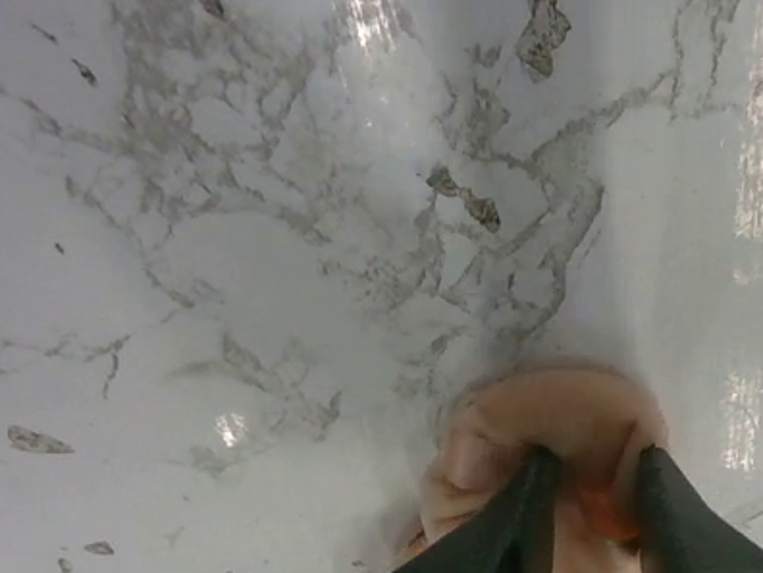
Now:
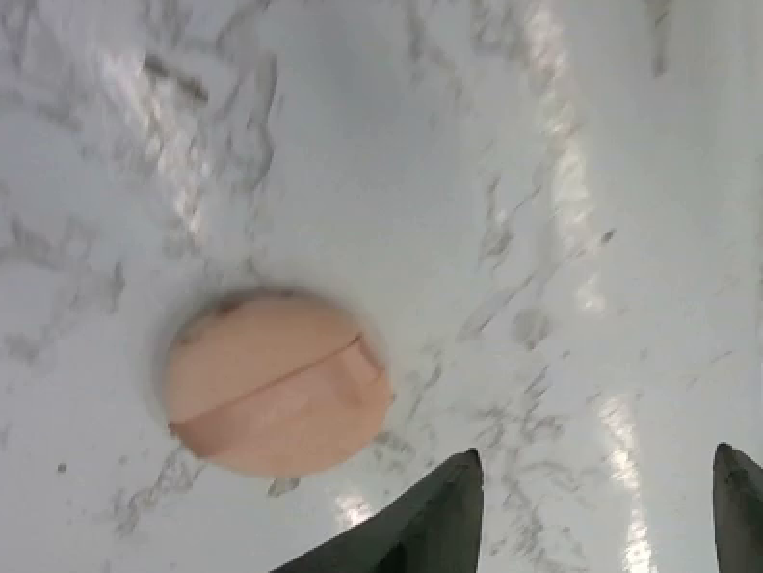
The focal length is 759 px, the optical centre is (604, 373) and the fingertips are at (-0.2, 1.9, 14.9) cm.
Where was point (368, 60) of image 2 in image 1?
[733, 205]
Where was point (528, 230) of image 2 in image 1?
out of view
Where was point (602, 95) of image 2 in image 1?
out of view
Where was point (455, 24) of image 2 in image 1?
out of view
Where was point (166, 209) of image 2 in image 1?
[409, 344]
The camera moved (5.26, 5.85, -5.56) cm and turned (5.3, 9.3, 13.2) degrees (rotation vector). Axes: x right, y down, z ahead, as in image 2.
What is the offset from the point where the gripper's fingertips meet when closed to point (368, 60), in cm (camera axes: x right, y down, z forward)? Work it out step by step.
In image 1: (733, 205)
Lens distortion: small
Without the rotation = (733, 205) rotated by (-5.3, -9.3, -13.2) degrees = (576, 268)
Disparity in x = 576 − 368 = 208 px
Pixels from centre = 576 − 604 = -28 px
Depth = (focal length × move right − pixels from centre × move ahead) / disparity = (759 × 5.26 − (-28) × (-5.56)) / 208 = (3992.34 − 155.68) / 208 = 3836.66 / 208 = 18.4 cm
Right of the camera = (x − centre x) × depth / focal length = (368 − 604) × 18.4 / 759 = -5.7 cm
Down from the camera = (y − centre y) × depth / focal length = (60 − 373) × 18.4 / 759 = -7.6 cm
Offset = (right, down, depth) − fingertips = (-5.7, -7.6, 18.4) − (-0.2, 1.9, 14.9) = (-5.5, -9.5, 3.5) cm
Would the fingertips close on that exact spot? no
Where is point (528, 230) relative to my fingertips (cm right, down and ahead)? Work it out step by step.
In image 1: out of view, so can't triangulate
Depth ≈ 22.2 cm
Right of the camera = (x − centre x) × depth / focal length = (528 − 604) × 22.2 / 759 = -2.2 cm
Down from the camera = (y − centre y) × depth / focal length = (230 − 373) × 22.2 / 759 = -4.2 cm
Offset = (right, down, depth) − fingertips = (-2.2, -4.2, 22.2) − (-0.2, 1.9, 14.9) = (-2.0, -6.1, 7.3) cm
Would the fingertips close on that exact spot? no
